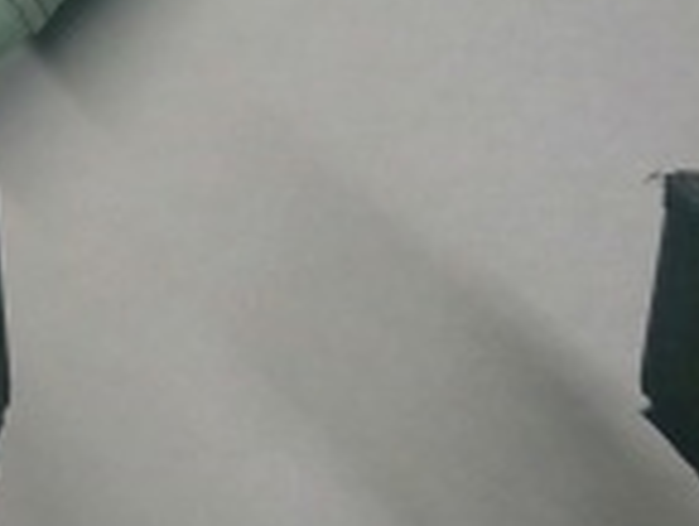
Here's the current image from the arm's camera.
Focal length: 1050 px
Can you see whether the point at (x=267, y=499) or the point at (x=291, y=50) is farther from the camera? the point at (x=291, y=50)
The point at (x=122, y=7) — depth? 169 mm
Depth reading at the point at (x=407, y=422)? 135 mm
Looking at this photo, what's the depth of the point at (x=113, y=378)? 145 mm
How far back from the lens is the point at (x=291, y=12)? 162 mm
What's the z-distance of the point at (x=508, y=161) from the camera? 146 mm
